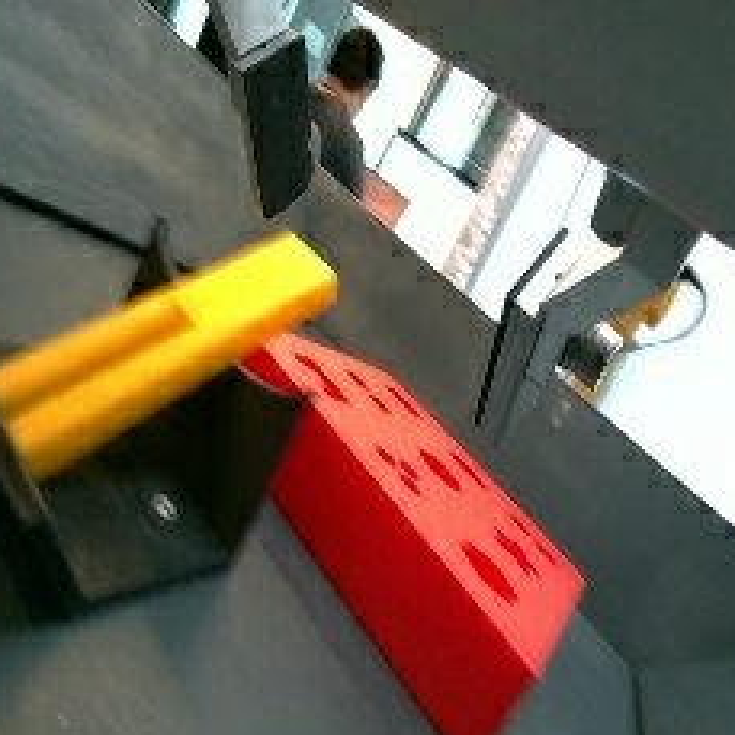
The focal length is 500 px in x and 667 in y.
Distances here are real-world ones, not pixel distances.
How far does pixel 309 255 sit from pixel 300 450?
0.09 metres

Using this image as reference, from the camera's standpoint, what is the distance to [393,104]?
3084 millimetres

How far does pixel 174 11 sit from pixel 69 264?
11.029 ft

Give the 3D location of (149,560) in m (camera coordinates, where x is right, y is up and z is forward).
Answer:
(-0.084, -0.055, 0.188)

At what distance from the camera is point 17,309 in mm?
265

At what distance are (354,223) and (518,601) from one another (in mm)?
523

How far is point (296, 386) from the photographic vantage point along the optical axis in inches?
11.62

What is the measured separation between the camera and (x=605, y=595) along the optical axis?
525 mm

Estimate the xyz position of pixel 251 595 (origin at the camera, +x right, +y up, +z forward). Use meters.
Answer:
(-0.052, -0.077, 0.223)

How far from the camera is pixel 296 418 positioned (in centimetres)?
21.1

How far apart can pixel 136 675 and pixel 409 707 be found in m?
0.13

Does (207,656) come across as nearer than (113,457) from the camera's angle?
Yes

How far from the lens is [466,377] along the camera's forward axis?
2.034ft

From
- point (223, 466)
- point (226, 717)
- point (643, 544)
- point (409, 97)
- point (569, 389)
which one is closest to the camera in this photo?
point (226, 717)

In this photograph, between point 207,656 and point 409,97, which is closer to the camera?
point 207,656

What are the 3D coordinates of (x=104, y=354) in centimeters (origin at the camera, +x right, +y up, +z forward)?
(-10.9, 0.4, 20.4)

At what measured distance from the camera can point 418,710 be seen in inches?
9.39

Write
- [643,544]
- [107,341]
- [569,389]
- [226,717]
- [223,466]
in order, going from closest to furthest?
[226,717] → [107,341] → [223,466] → [643,544] → [569,389]

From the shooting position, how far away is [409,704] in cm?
23.9

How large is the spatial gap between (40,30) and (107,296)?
0.19 m

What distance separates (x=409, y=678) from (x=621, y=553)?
0.38m

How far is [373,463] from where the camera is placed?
28.0 cm

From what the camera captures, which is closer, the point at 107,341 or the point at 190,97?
the point at 107,341
